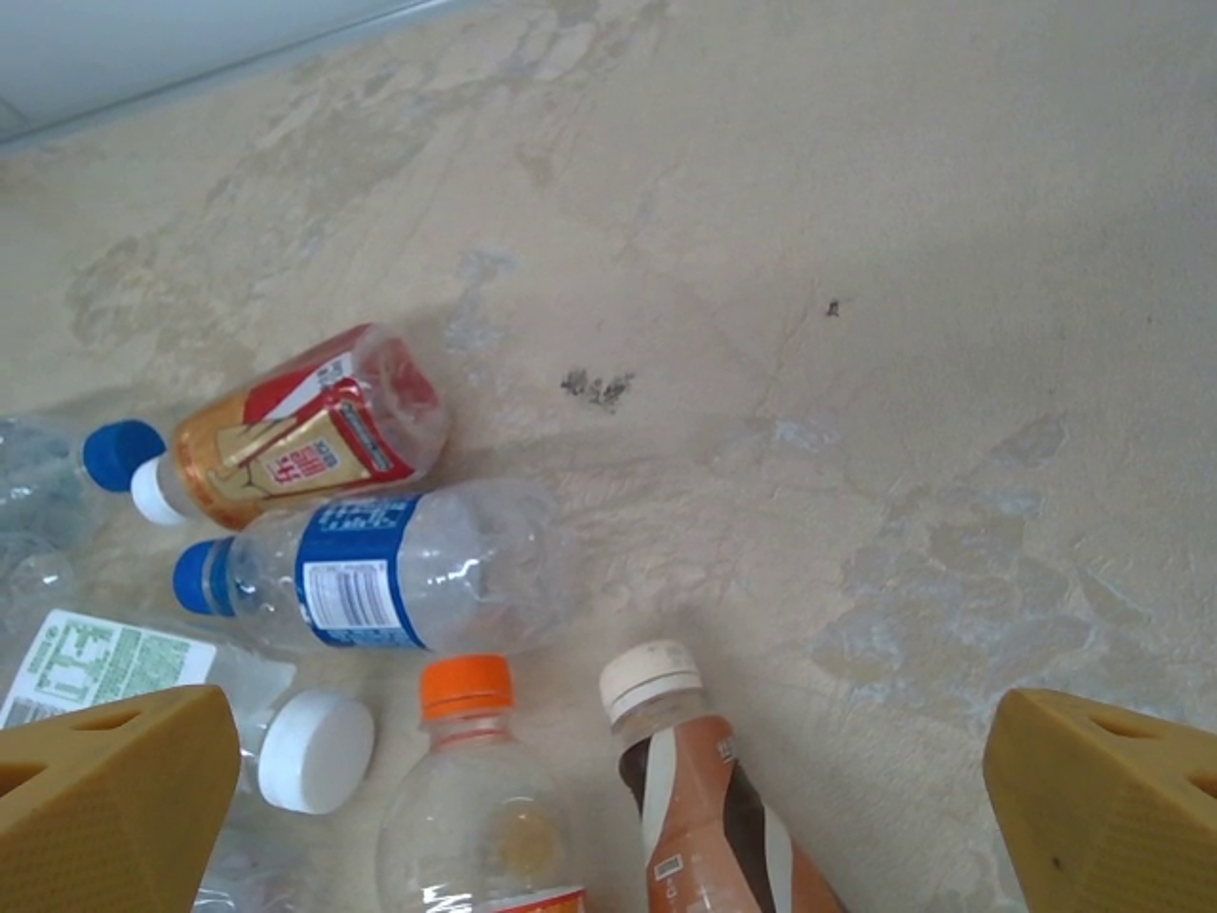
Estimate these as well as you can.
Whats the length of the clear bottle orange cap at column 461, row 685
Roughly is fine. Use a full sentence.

The real-world length of the clear bottle orange cap at column 461, row 685 comes to approximately 1 inch.

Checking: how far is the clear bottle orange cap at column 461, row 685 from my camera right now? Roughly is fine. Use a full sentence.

The clear bottle orange cap at column 461, row 685 is at a depth of 9 inches.

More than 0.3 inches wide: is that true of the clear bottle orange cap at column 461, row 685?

Yes

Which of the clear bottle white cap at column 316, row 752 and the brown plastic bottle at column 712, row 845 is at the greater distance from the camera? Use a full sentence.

Checking the clear bottle white cap at column 316, row 752 against the brown plastic bottle at column 712, row 845, the farther from the camera turns out to be the clear bottle white cap.

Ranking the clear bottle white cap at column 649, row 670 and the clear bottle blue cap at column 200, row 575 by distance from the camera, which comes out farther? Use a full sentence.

Of the clear bottle white cap at column 649, row 670 and the clear bottle blue cap at column 200, row 575, the one sitting further away is the clear bottle blue cap.

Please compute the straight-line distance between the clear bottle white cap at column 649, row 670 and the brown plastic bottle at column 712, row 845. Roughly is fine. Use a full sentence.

The real-world distance between the clear bottle white cap at column 649, row 670 and the brown plastic bottle at column 712, row 845 is approximately 2 inches.

